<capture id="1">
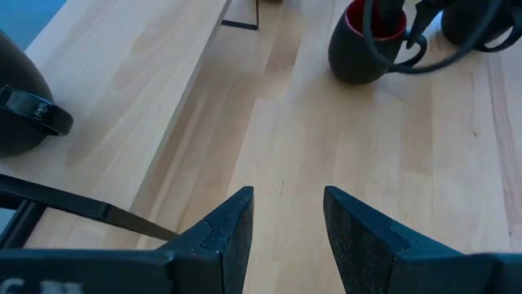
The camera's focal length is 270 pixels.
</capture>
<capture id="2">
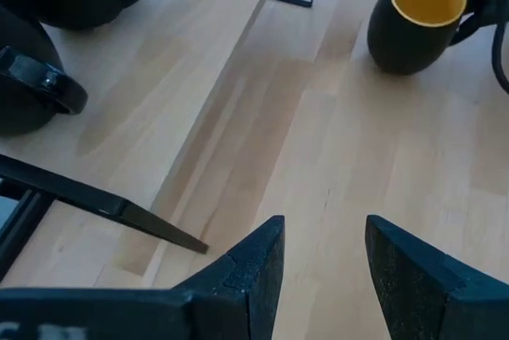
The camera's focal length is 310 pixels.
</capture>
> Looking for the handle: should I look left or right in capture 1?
left
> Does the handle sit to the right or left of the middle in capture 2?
left
